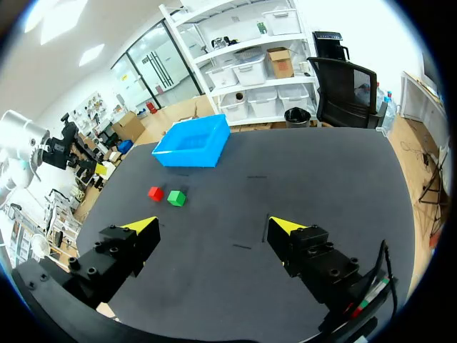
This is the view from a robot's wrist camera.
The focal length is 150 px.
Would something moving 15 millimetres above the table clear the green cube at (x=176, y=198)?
no

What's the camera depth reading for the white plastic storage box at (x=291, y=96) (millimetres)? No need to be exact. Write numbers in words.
one thousand three hundred forty-two millimetres

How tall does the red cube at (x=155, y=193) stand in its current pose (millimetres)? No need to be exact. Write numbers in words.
twenty-eight millimetres

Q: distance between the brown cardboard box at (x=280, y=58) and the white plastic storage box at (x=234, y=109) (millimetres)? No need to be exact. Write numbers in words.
seven hundred thirty-nine millimetres

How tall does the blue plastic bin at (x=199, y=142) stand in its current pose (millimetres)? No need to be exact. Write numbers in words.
seventy-two millimetres

